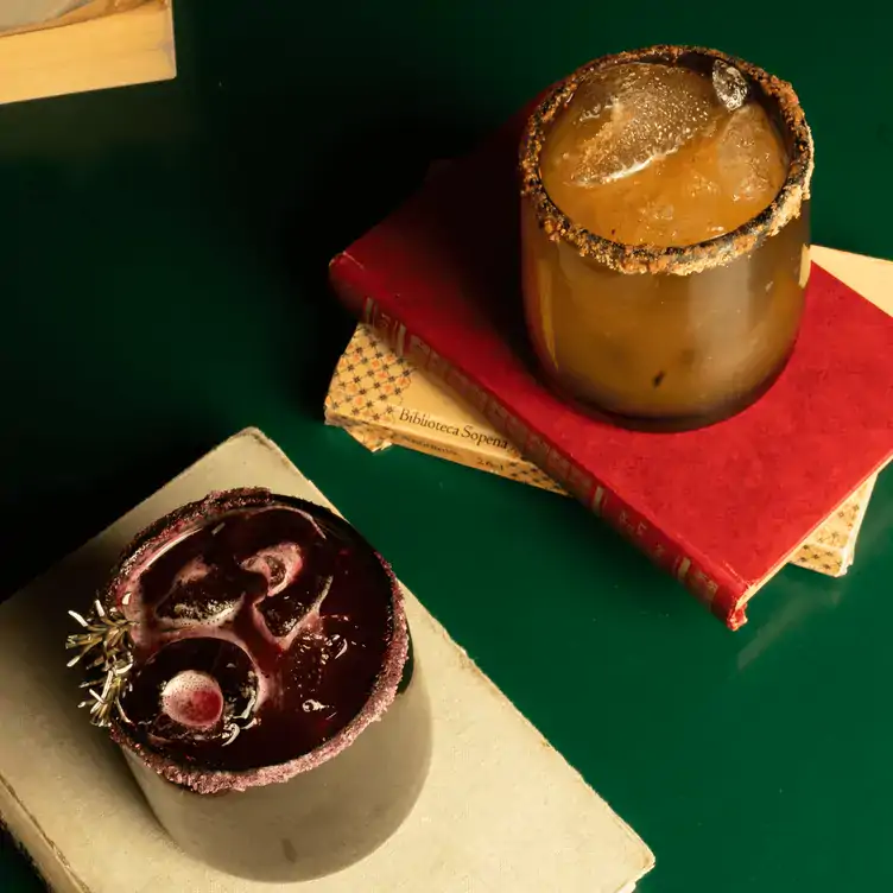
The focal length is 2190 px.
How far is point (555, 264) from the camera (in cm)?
64.8
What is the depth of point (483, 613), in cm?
72.7
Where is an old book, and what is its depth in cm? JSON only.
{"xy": [477, 444], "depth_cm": 74.0}
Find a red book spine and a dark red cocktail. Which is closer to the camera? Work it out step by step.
Red book spine: pixel (543, 450), depth ≈ 72.0 cm
Dark red cocktail: pixel (261, 685), depth ≈ 55.6 cm
Comparison: 55.6 < 72.0
Closer: dark red cocktail
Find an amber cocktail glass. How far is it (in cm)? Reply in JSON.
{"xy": [656, 253], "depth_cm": 62.3}
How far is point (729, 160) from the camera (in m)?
0.64
